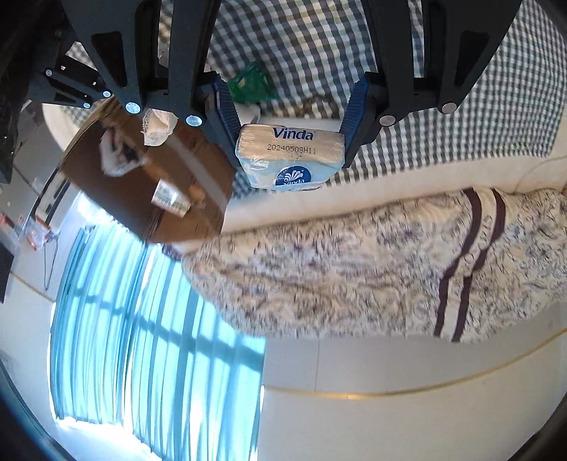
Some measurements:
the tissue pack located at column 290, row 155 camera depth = 9 centimetres
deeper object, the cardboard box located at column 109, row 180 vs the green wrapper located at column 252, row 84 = The cardboard box
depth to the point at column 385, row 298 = 66 centimetres
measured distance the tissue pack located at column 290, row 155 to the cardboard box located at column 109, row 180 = 43 centimetres
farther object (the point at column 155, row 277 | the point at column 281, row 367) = The point at column 155, row 277
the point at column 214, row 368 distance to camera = 120 centimetres
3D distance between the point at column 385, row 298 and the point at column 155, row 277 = 217 centimetres
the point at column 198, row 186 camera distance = 27 centimetres
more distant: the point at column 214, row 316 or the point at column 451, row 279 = The point at column 214, row 316
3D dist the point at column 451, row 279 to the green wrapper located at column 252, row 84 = 75 centimetres
